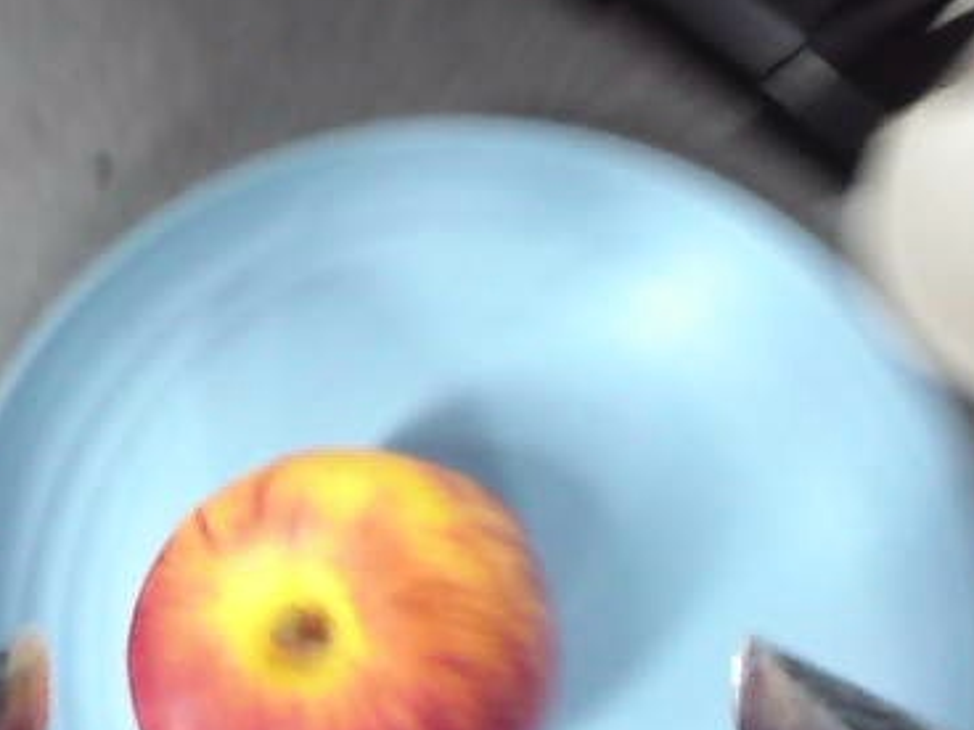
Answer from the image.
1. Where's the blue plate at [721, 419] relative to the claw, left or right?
right
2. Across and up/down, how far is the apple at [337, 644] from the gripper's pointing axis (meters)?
0.009 to the left; 0.022 down
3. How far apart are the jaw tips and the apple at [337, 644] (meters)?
0.049
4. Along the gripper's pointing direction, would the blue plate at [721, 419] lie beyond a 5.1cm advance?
yes
